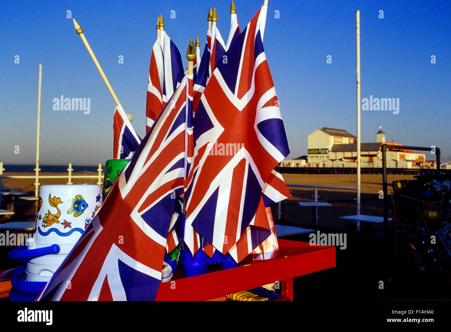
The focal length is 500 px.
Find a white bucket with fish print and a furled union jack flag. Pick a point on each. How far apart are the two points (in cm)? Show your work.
White bucket with fish print: at (65, 212), depth ≈ 123.2 cm
Furled union jack flag: at (239, 138), depth ≈ 131.5 cm
Gap across the image ≈ 47.2 cm
Depth gap = 131.5 - 123.2 = 8.3 cm
Distance = √(gap across the image² + depth gap²) = √(47.2² + 8.3²) = 47.9 cm
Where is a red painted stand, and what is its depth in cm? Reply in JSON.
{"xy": [251, 274], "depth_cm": 128.4}
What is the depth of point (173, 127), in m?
1.284
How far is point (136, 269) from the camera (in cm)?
117.2
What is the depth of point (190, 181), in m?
1.302
